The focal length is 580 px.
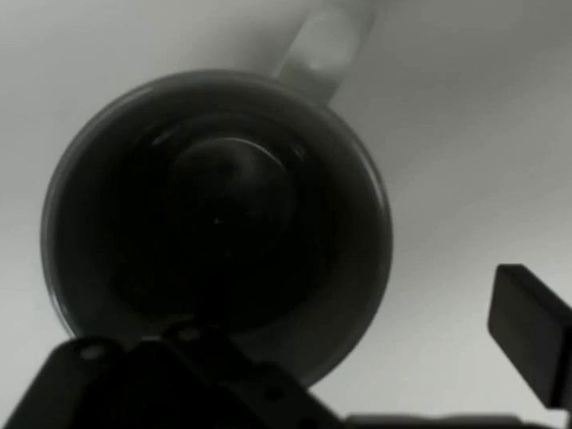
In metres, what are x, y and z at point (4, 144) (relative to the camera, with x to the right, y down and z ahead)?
(-0.121, -0.030, 0.245)

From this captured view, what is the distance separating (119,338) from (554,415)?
22.1 cm

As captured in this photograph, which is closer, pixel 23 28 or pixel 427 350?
pixel 23 28

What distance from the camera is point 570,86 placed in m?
0.260

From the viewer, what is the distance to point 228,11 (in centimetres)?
24.5

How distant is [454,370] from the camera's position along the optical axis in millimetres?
272

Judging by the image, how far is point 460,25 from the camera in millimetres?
253

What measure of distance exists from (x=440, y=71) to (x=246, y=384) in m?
0.197

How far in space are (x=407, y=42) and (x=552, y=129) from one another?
0.245 ft

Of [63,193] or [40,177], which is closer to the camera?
[63,193]

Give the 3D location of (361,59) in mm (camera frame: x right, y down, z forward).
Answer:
(32, -66, 251)

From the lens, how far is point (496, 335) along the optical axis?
16.6 cm

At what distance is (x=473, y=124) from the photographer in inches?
10.18

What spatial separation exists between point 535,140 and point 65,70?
0.672ft

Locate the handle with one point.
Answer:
(323, 49)

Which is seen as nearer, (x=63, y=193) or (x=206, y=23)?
(x=63, y=193)

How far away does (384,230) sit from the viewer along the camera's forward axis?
0.133 metres

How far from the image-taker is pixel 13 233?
0.250 metres
